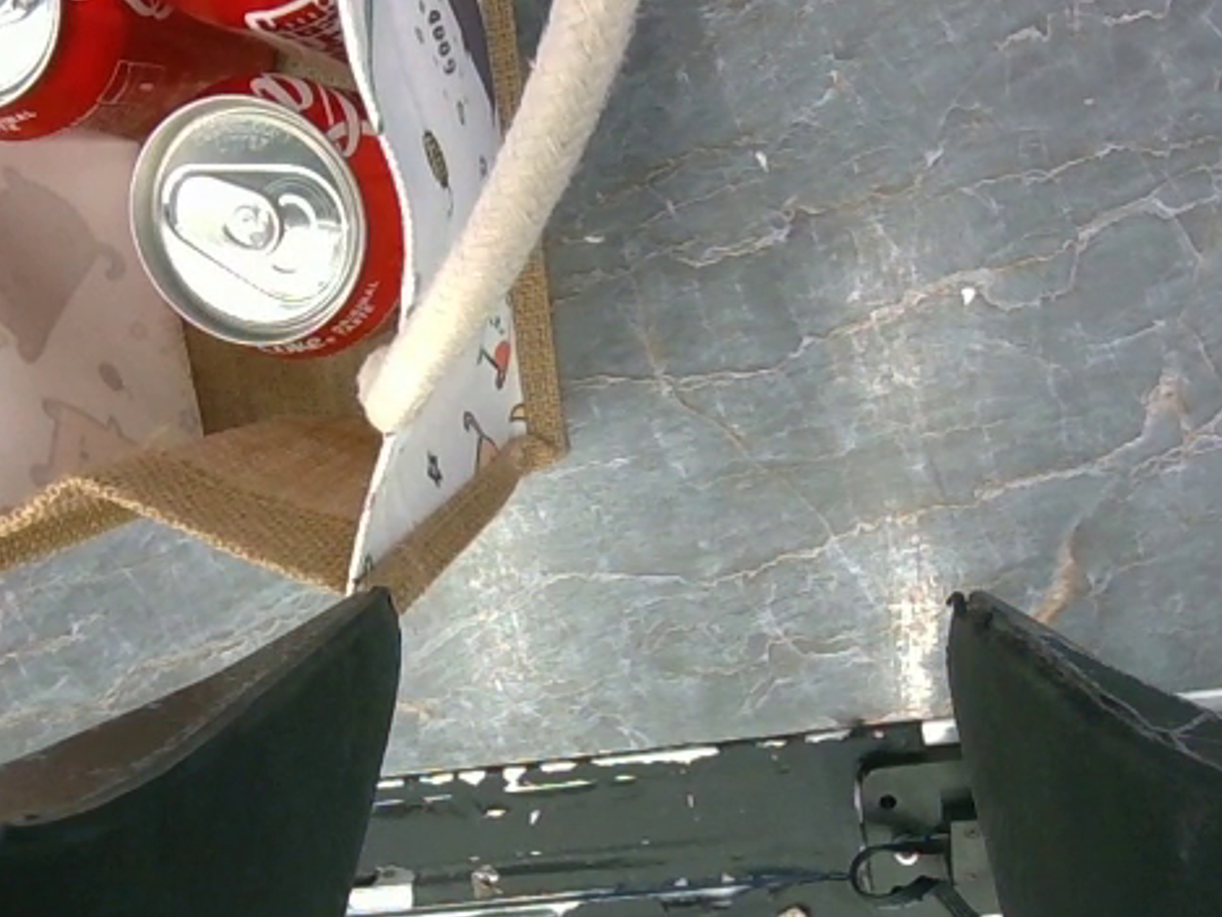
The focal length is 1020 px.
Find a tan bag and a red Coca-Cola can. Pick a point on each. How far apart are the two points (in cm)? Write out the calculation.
Tan bag: at (274, 483), depth ≈ 24.0 cm
Red Coca-Cola can: at (269, 225), depth ≈ 22.4 cm
Gap across the image ≈ 5.7 cm
Depth gap = 24.0 - 22.4 = 1.6 cm
Straight-line distance = sqrt(gap across the image^2 + depth gap^2) = sqrt(5.7^2 + 1.6^2) = 5.9 cm
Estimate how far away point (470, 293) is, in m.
0.141
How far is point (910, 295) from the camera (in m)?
0.331
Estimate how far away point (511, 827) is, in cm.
40.0
